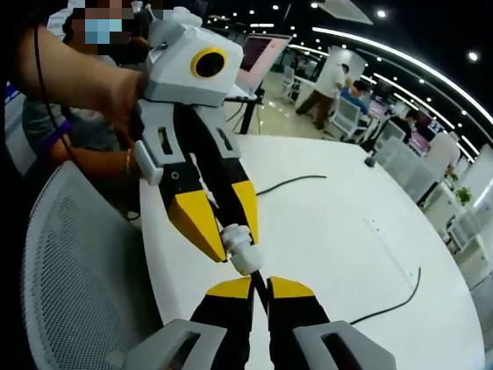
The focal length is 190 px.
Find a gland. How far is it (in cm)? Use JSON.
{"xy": [243, 245], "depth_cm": 11.0}
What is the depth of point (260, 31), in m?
4.212
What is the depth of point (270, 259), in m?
0.325
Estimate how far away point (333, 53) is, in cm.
382.1
